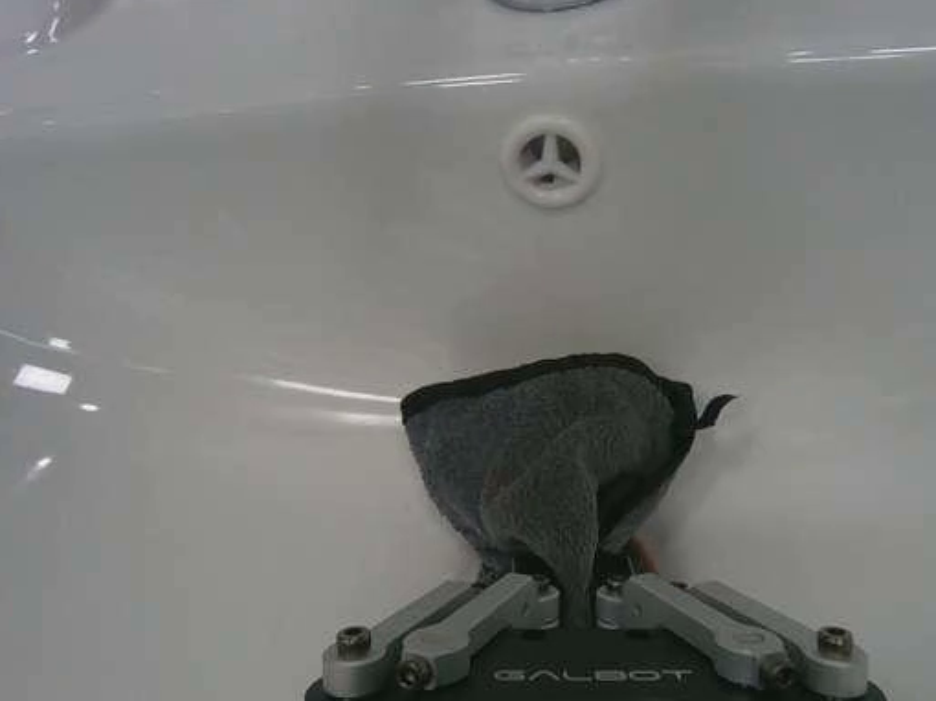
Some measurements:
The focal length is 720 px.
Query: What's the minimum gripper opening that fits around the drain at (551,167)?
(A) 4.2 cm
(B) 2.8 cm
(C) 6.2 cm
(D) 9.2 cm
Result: B
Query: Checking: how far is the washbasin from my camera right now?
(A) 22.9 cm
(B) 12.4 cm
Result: A
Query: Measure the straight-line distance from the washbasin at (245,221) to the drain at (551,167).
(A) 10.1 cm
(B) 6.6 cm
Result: A
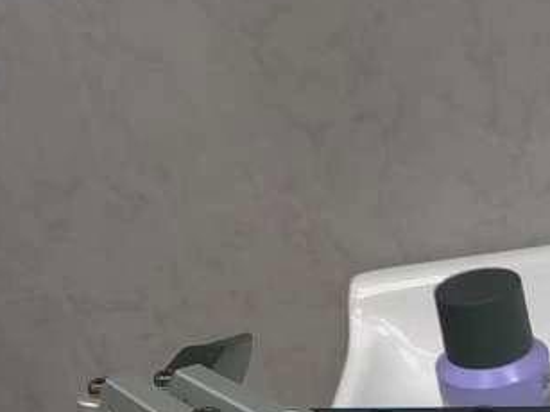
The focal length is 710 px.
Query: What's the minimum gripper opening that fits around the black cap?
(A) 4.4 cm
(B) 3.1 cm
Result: B
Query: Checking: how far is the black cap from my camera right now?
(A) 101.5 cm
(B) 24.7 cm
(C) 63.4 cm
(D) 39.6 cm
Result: B
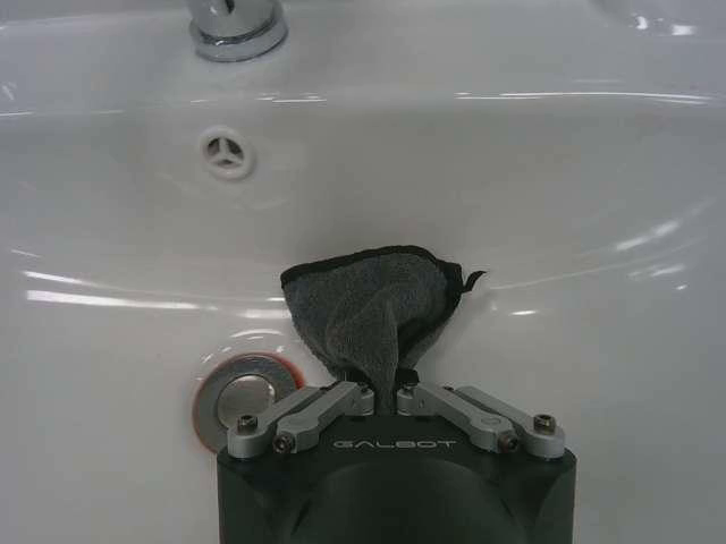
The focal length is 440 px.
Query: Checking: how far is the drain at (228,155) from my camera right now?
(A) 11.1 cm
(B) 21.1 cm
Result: B
